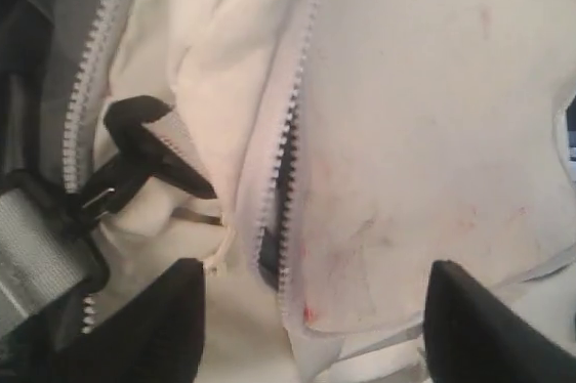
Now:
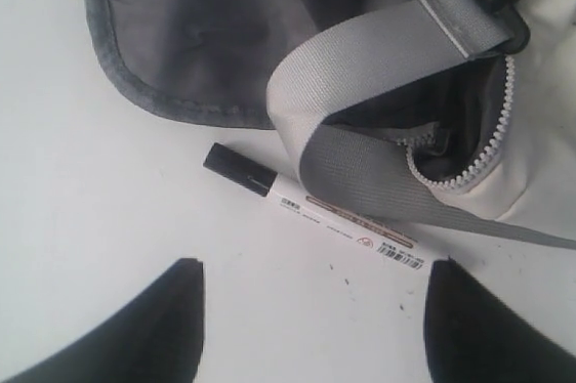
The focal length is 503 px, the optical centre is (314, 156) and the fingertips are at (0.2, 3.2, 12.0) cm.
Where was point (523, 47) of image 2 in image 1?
[104, 284]
